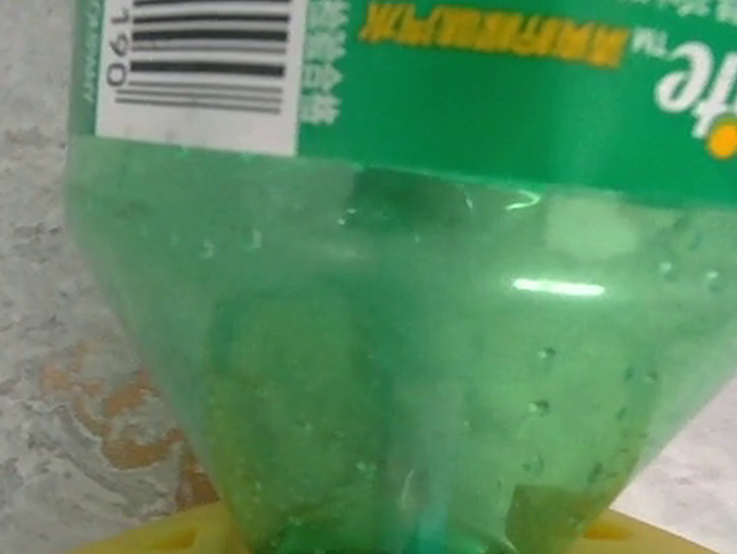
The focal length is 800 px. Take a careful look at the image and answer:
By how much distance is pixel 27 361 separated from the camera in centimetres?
10.0

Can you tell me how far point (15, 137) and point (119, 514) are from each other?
0.050 meters

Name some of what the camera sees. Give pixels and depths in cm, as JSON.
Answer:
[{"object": "green bottle", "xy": [452, 168], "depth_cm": 5.0}]

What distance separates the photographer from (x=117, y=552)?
7.7 centimetres

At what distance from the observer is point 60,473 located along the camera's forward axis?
0.332 feet

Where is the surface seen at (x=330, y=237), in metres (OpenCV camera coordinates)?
(-0.002, -0.003, 0.051)

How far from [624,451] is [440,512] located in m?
0.015

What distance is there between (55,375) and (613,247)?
7.5 centimetres

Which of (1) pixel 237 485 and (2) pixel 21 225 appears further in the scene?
(2) pixel 21 225

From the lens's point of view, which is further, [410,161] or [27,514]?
[27,514]

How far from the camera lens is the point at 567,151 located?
0.167ft

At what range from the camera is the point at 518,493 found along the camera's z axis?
61mm

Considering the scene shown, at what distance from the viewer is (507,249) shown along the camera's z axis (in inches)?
2.02

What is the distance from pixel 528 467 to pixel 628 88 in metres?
0.028

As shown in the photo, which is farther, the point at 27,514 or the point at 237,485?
the point at 27,514

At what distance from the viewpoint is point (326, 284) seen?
5.2cm

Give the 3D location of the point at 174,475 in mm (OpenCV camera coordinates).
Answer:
(-25, 26, 104)

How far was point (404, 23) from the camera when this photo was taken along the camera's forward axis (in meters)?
0.049
